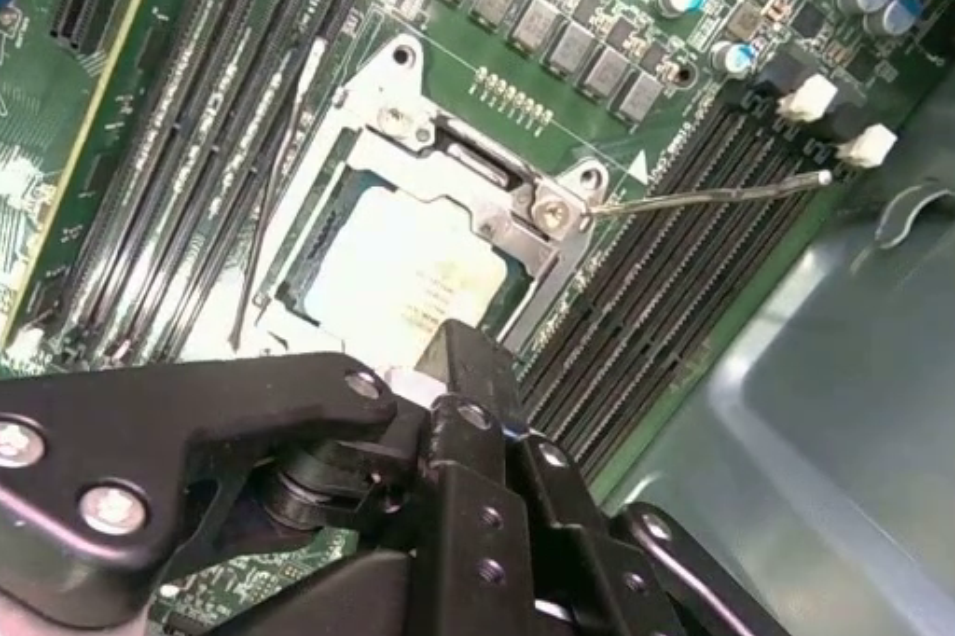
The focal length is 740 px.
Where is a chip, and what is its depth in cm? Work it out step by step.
Position in the image: (608, 69)
Edges: (593, 94), (618, 55)
Apparent size = sqrt((618 - 593)^2 + (94 - 55)^2) = 46 px
True size ≈ 1.1 cm
Depth = focal length * true size / apparent size = 740 * 1.1 / 46 = 17.7 cm
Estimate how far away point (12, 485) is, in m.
0.064
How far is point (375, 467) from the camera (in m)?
0.111
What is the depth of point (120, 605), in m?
0.068
